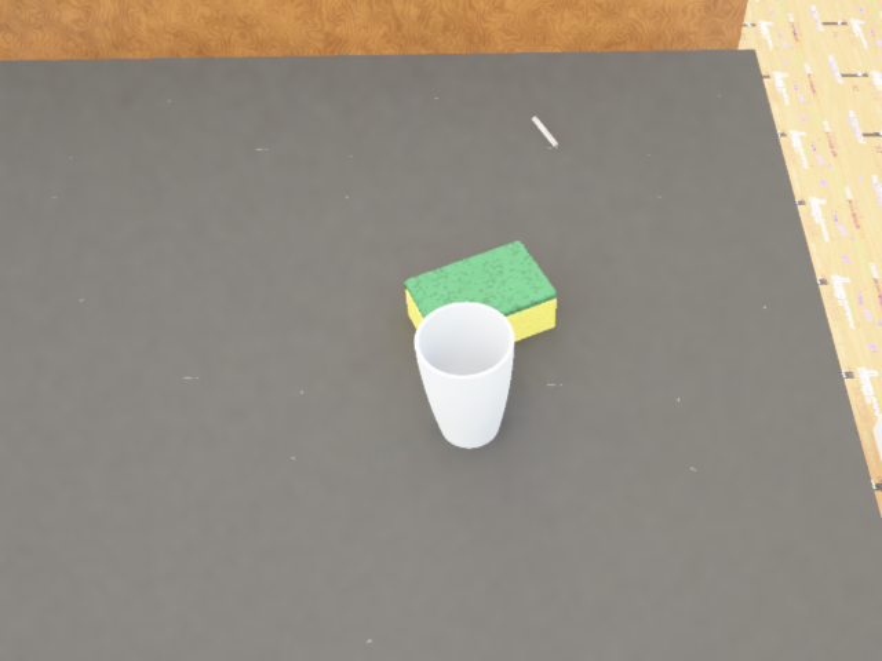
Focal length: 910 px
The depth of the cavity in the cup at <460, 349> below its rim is 7.7cm.
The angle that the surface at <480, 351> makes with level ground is 84 deg.
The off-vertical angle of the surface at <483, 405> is 6 deg.
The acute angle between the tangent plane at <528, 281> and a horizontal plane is 0 deg.
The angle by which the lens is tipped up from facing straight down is 41 deg.
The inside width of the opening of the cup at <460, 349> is 5.1cm.
